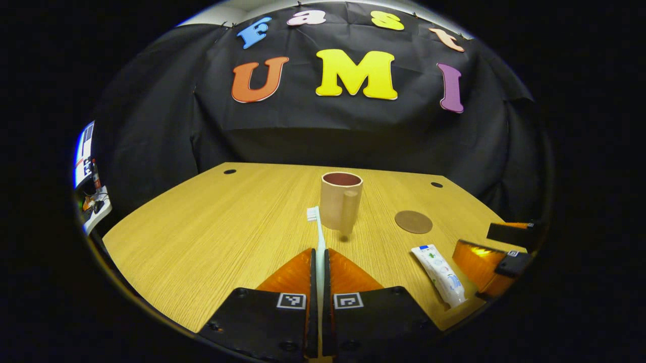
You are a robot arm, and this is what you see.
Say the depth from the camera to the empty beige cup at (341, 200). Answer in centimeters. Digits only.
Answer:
24.9
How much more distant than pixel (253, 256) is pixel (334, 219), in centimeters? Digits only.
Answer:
6.6
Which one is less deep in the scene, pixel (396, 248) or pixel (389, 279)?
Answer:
pixel (389, 279)
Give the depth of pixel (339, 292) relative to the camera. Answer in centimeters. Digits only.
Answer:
7.4
